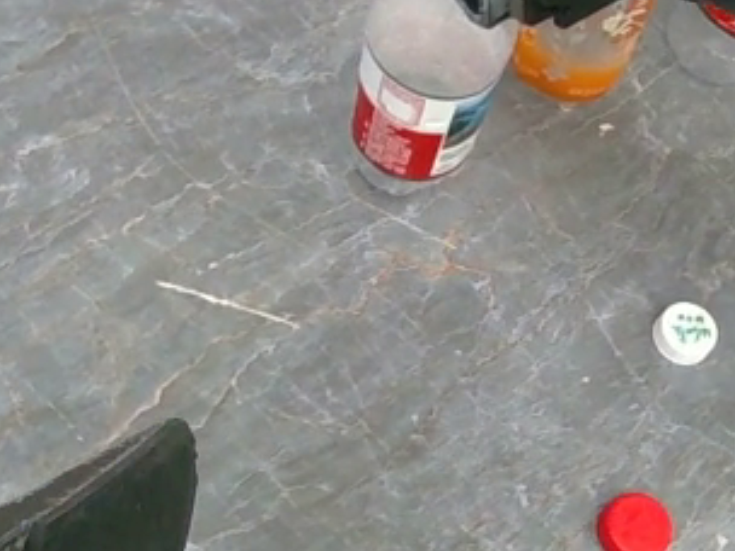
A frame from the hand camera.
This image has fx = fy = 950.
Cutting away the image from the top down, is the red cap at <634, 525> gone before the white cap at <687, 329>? no
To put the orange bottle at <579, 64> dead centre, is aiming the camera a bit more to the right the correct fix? yes
